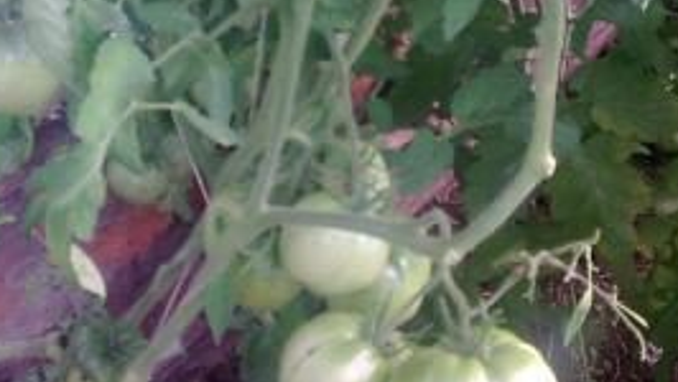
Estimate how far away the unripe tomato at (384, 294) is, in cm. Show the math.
Edges: (345, 312), (426, 256)
Actual size ≈ 6.0 cm
Size in the image = √((426 − 345)² + (312 − 256)²) = 98 px
Focal length ≈ 1480 px
Depth = focal length × actual size / size in the image = 1480 × 6.0 / 98 = 90.6 cm
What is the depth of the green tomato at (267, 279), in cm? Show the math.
Edges: (243, 262), (284, 307)
Actual size ≈ 4.2 cm
Size in the image = √((284 − 243)² + (307 − 262)²) = 61 px
Depth = focal length × actual size / size in the image = 1480 × 4.2 / 61 = 101.9 cm
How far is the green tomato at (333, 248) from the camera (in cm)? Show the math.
Edges: (297, 207), (380, 278)
Actual size ≈ 6.3 cm
Size in the image = √((380 − 297)² + (278 − 207)²) = 109 px
Depth = focal length × actual size / size in the image = 1480 × 6.3 / 109 = 85.5 cm
